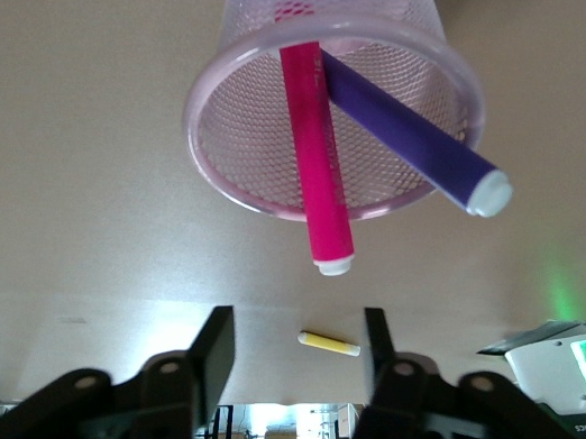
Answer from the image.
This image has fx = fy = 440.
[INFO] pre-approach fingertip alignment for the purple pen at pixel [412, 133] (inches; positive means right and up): (+1, +3)
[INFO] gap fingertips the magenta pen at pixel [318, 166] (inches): 3
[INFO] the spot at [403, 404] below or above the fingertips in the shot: below
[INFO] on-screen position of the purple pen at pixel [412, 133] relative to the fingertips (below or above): above
